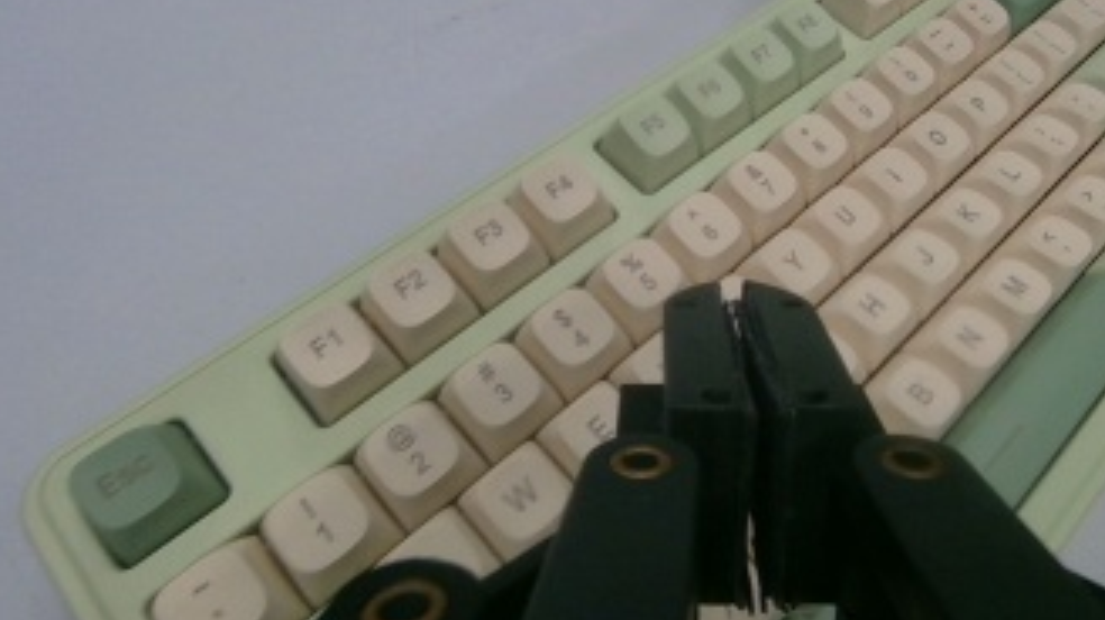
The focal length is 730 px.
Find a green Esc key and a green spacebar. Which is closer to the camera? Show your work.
Green Esc key: pixel (146, 486), depth ≈ 12.3 cm
Green spacebar: pixel (1022, 416), depth ≈ 14.8 cm
Depths: 12.3 < 14.8
Closer to the camera: green Esc key
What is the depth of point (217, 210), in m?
0.200
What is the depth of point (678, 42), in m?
0.245
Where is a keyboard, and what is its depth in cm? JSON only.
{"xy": [998, 143], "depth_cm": 19.3}
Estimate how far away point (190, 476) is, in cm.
12.6
